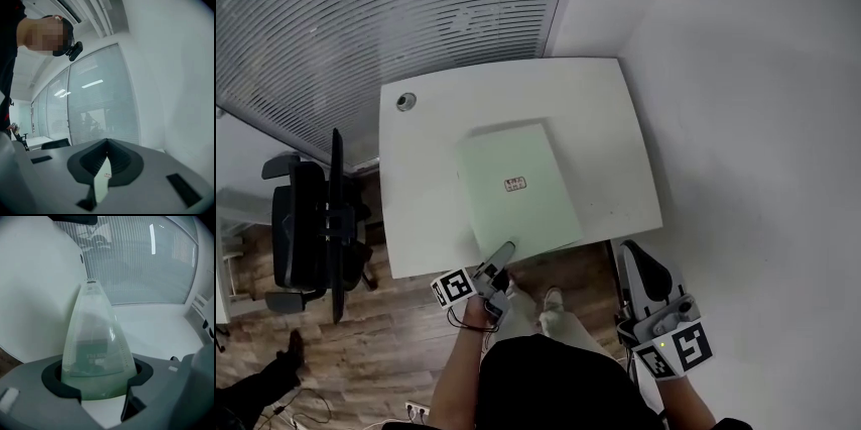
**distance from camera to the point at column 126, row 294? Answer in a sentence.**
The distance between the lens and the point at column 126, row 294 is 610 millimeters.

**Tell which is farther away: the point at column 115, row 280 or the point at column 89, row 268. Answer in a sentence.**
From the camera's viewpoint, the farther of the point at column 115, row 280 and the point at column 89, row 268 is the point at column 115, row 280.

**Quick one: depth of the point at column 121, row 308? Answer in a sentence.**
The distance from the camera to the point at column 121, row 308 is 721 millimeters.

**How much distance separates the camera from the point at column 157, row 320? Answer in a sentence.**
In this image, the depth of the point at column 157, row 320 is roughly 896 millimeters.

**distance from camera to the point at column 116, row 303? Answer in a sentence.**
The distance between the lens and the point at column 116, row 303 is 679 millimeters.

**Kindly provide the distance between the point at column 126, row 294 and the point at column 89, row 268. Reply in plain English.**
Straight-line distance, the point at column 126, row 294 to the point at column 89, row 268: 428 millimeters.

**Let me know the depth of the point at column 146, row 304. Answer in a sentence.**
The range from the camera to the point at column 146, row 304 is 708 millimeters.

